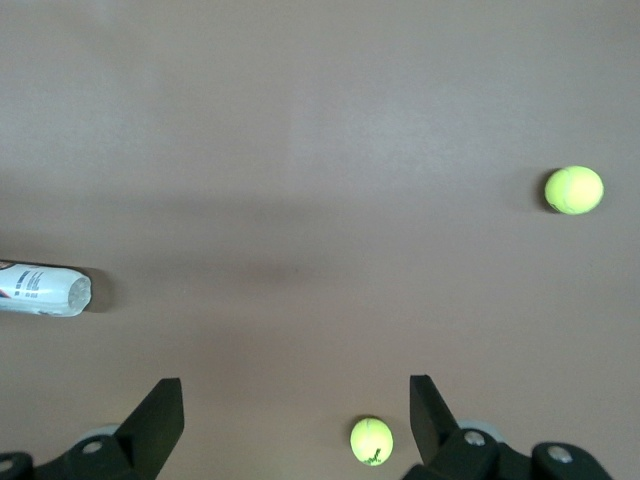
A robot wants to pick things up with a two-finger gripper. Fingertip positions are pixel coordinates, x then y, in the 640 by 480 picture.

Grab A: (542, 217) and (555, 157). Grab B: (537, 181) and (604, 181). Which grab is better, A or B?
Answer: B

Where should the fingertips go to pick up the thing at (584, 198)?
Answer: [[563, 219], [576, 159]]

